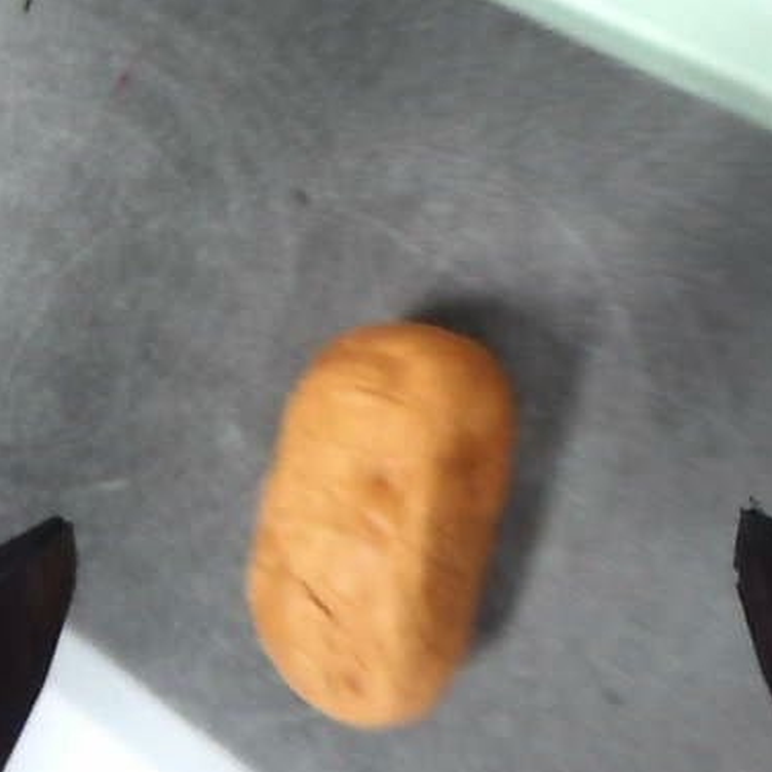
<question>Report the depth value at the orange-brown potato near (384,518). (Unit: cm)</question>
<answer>19.1 centimeters</answer>
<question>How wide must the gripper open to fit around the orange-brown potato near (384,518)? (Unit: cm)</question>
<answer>5.5 centimeters</answer>
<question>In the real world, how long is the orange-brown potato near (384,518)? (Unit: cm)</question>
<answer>8.8 centimeters</answer>
